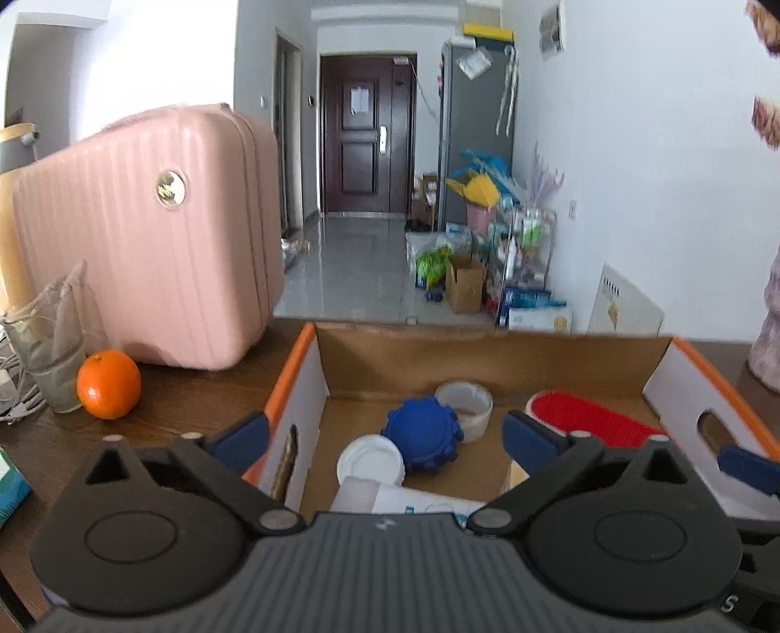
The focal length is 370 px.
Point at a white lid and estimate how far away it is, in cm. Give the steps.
Location: (370, 460)
Opposite edges: (338, 459), (402, 459)
Size in the image = 402 - 338 = 64 px
Real size ~ 3.9 cm
Depth = focal length * real size / size in the image = 370 * 3.9 / 64 = 22.5 cm
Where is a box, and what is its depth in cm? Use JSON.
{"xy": [493, 355], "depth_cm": 27.9}
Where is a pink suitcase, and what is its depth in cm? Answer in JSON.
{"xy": [146, 253], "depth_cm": 25.2}
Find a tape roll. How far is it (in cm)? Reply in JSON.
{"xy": [465, 401], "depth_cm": 27.0}
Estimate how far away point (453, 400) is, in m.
0.269
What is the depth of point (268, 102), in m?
2.629
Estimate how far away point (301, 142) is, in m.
3.514
